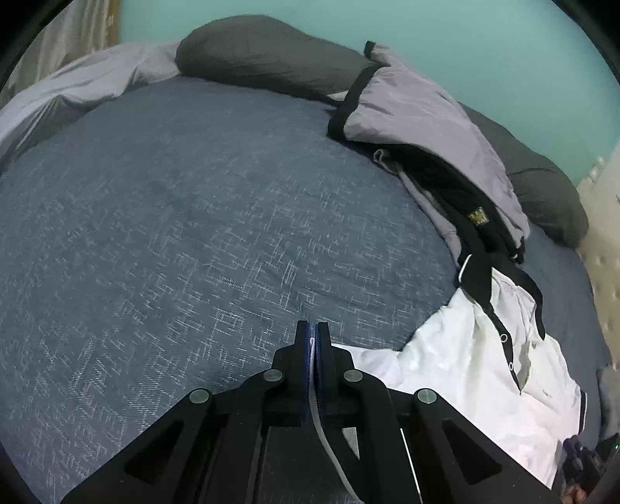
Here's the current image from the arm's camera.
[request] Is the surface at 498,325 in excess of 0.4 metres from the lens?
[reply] nope
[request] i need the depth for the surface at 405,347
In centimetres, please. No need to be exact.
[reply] Maybe 19 centimetres.
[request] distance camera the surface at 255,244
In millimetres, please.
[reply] It's 225 millimetres away.
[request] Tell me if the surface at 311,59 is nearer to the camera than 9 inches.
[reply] nope
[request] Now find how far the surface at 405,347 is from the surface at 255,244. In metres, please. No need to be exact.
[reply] Straight line: 0.17 metres.
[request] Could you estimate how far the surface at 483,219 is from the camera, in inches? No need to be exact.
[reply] 12 inches from the camera.
